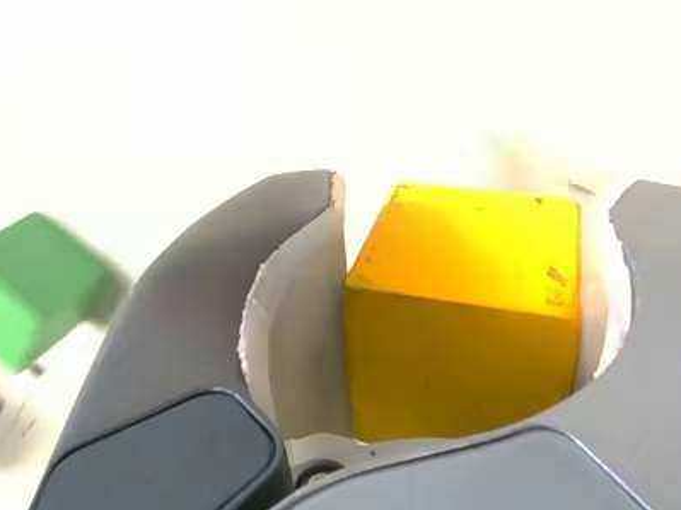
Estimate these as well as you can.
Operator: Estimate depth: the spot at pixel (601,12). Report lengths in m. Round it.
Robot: 0.16 m
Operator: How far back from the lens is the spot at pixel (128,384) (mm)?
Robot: 75 mm
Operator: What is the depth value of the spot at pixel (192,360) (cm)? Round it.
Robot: 8 cm
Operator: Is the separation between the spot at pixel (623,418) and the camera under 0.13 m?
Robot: yes
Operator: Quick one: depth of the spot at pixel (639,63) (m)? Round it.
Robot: 0.17 m
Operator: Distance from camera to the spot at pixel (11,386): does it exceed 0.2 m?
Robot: yes
